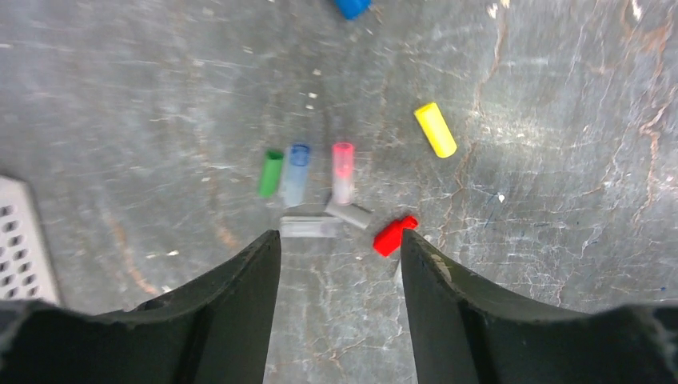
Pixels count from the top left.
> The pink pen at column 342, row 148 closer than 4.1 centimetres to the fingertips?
No
